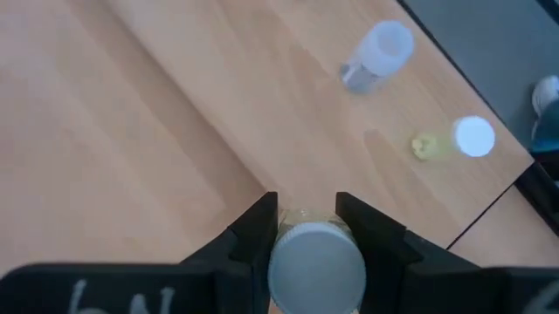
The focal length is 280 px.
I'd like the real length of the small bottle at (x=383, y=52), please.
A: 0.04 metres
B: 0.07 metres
B

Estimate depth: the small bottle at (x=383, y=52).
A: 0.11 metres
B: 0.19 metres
B

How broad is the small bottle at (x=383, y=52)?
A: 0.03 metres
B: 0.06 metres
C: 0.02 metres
A

